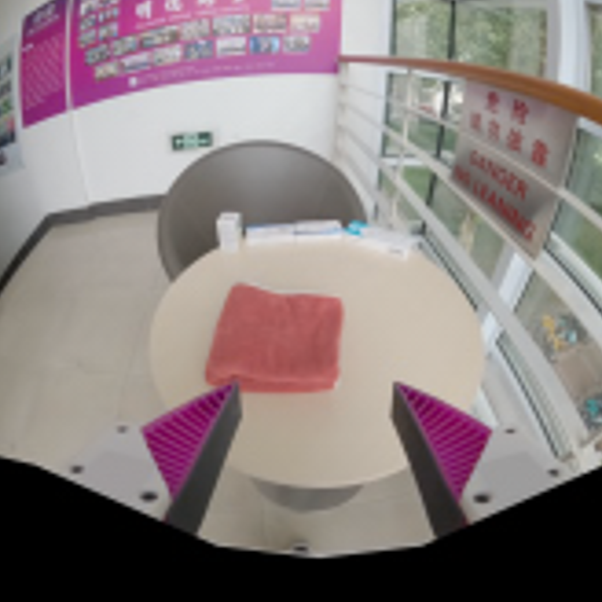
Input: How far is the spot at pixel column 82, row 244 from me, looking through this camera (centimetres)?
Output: 213.5 cm or so.
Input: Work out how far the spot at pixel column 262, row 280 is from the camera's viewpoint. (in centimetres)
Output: About 62.2 cm from the camera.
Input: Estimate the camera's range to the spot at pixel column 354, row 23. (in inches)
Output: Maybe 63.8 in.
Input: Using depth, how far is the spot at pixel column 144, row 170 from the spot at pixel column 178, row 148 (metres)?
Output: Around 0.356 m, point to point.
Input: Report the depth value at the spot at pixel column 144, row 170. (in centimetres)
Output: It's about 227.9 cm away.
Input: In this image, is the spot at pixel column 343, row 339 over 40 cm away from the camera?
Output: yep
